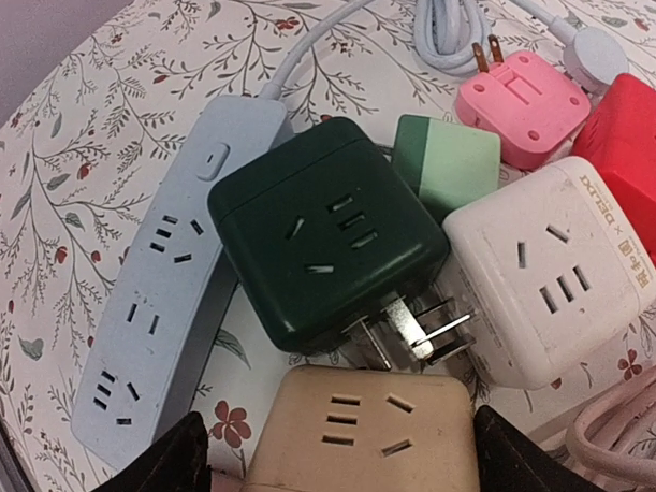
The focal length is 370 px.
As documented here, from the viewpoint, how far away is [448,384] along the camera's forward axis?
94 mm

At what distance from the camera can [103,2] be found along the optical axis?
0.279 meters

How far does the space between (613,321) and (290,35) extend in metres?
0.229

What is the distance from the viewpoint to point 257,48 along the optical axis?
0.209 m

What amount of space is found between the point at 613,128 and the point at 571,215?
0.145 feet

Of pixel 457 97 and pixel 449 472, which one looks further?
pixel 457 97

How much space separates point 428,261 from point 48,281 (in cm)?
21.0

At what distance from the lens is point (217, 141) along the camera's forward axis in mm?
152

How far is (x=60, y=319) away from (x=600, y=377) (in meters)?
0.272

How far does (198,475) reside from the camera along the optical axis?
0.273 feet

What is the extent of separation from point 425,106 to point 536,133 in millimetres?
59

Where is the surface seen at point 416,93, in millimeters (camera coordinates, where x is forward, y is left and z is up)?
(180, -47, 81)

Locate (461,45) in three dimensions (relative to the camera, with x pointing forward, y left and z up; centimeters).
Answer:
(18.6, -7.9, 11.9)

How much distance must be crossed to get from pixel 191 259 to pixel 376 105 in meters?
0.119

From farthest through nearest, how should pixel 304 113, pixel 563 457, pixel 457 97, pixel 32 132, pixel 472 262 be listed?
pixel 32 132, pixel 304 113, pixel 457 97, pixel 563 457, pixel 472 262

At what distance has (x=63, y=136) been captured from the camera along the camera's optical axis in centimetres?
21.5

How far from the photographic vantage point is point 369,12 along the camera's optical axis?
20.9cm

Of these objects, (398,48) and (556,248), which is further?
(398,48)

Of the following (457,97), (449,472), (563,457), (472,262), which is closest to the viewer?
(449,472)

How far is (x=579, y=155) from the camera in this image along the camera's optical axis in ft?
0.413

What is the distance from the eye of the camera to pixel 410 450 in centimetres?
7.6

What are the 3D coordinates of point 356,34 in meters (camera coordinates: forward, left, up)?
(0.202, -0.018, 0.131)

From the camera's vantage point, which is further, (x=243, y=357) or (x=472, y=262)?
(x=243, y=357)
